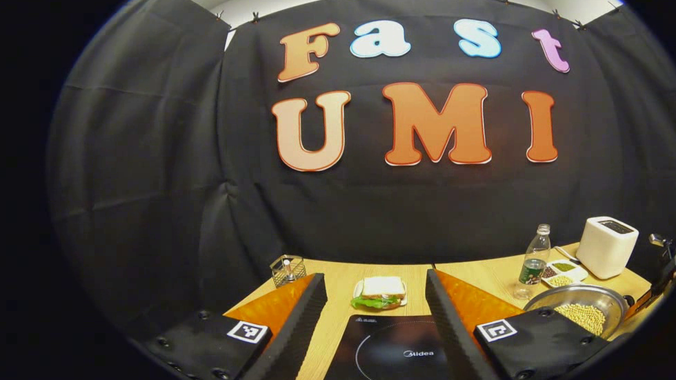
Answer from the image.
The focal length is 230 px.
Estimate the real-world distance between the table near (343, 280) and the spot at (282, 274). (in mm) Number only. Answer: 188
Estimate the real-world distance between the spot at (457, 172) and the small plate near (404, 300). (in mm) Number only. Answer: 468
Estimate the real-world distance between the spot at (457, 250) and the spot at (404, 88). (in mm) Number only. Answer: 661
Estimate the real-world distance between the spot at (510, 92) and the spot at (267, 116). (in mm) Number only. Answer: 921
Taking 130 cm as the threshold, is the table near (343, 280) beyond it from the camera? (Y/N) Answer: N
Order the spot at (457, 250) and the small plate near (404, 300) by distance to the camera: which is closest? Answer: small plate near (404, 300)
